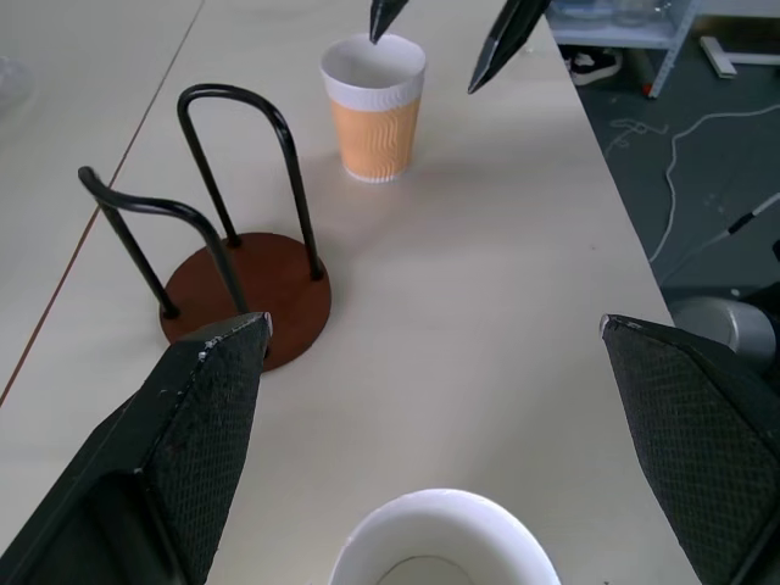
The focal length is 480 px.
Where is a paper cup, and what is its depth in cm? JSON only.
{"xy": [372, 79], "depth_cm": 34.3}
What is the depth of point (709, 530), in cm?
6.8
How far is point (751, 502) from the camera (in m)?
0.061
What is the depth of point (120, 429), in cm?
6.1
